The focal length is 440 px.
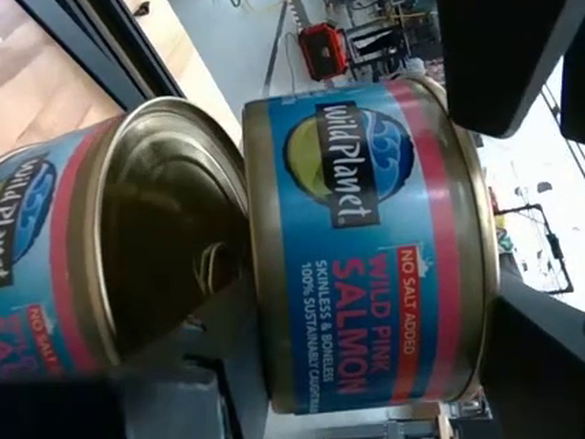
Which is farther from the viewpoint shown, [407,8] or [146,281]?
[407,8]

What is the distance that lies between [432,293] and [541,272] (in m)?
4.304

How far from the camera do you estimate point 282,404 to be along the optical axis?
9.1 centimetres

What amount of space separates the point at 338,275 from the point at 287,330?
14 millimetres

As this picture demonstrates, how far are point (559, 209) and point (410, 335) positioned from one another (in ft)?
14.505

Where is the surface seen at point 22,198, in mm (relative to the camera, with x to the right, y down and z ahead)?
(-59, -5, 100)

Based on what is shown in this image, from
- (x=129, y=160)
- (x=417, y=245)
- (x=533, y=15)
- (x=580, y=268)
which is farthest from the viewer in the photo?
(x=580, y=268)

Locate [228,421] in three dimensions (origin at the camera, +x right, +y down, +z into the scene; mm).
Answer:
(-10, 31, 68)

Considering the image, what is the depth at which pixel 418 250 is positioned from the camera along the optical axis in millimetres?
82

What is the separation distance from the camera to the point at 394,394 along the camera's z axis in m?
0.093

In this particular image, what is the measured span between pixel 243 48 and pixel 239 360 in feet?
10.476

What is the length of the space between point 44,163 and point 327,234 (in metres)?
0.069

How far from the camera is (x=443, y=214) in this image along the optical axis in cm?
8.3

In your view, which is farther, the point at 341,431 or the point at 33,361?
the point at 341,431

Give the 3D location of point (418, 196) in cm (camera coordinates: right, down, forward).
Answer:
(2.4, -0.4, 8.3)

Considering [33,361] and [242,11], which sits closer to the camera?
[33,361]

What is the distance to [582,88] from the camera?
0.112m

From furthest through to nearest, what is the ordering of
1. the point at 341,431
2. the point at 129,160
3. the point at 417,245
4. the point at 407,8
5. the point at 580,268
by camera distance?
1. the point at 407,8
2. the point at 580,268
3. the point at 341,431
4. the point at 129,160
5. the point at 417,245

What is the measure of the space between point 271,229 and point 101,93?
0.378 meters

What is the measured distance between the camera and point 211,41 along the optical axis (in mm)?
2582

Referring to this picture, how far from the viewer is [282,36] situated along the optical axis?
3.726 m

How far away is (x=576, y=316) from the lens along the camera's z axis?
72mm

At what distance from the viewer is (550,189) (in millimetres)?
3876
